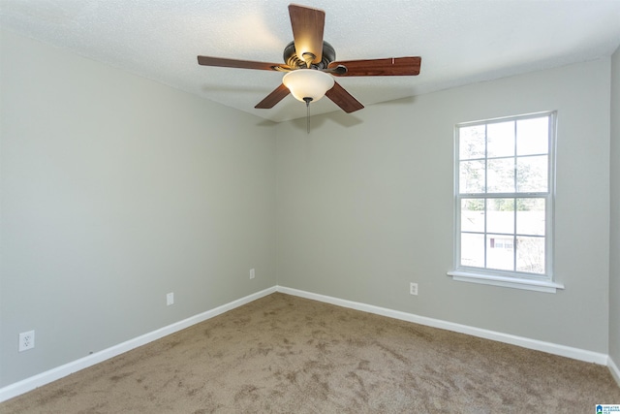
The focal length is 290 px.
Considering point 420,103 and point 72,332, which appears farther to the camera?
point 420,103

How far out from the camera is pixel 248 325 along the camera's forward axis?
3014 millimetres

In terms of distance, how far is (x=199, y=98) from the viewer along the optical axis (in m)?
3.11

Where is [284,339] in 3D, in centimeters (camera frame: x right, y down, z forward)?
(-24, 124, 270)

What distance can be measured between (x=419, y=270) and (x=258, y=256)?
2.02m

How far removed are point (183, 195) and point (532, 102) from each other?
3.36 m

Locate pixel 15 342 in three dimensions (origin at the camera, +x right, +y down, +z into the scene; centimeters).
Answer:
(-199, 92, 194)

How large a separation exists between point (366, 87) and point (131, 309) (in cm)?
302

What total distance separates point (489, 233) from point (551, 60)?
4.95ft

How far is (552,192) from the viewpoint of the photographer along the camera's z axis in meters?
2.45

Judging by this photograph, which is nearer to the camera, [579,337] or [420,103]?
[579,337]

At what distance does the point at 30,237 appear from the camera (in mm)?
2004

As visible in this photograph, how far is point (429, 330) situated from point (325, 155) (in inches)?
89.7

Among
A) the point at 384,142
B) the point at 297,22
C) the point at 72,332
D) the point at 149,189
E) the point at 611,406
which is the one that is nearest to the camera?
the point at 297,22

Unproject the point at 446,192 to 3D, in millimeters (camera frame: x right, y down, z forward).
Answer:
(1371, -146, 2900)

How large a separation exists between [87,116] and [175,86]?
2.83 ft

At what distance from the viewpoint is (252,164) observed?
3.75 meters

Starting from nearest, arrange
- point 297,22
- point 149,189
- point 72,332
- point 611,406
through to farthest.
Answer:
1. point 297,22
2. point 611,406
3. point 72,332
4. point 149,189

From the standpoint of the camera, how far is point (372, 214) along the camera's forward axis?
3346mm

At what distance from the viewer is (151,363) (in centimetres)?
232

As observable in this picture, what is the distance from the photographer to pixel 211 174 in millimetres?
3248

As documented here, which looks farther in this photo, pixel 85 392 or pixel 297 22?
pixel 85 392

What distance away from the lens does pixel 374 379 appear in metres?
2.09
